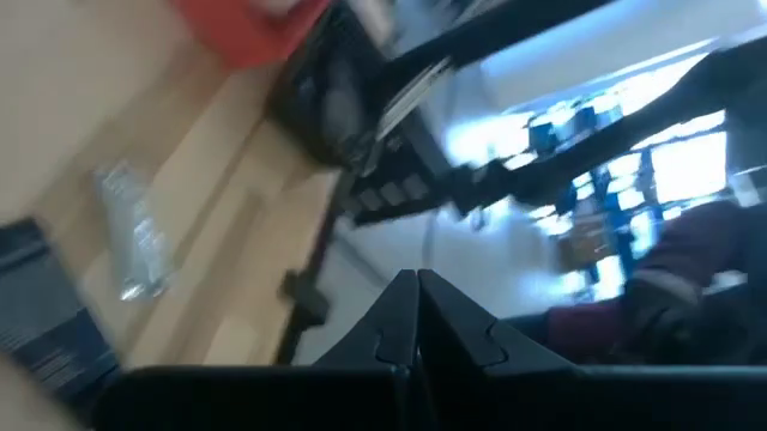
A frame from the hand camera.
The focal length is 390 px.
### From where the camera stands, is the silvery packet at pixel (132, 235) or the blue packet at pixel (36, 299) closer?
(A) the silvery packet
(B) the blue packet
(B)

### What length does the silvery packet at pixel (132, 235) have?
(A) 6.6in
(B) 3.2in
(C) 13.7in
(B)

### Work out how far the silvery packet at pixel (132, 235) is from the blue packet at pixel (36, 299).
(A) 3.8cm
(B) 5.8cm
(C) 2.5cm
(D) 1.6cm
(B)

